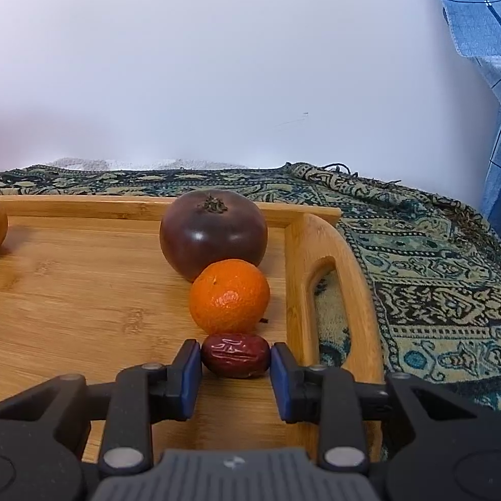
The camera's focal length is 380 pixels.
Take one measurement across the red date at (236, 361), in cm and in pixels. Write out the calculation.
True size: about 2.0 cm
Endpoints: (236, 333), (236, 378)
Size in the image = 378 - 333 = 45 px
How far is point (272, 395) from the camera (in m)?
0.158
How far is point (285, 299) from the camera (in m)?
0.218
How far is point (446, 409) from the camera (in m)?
0.072
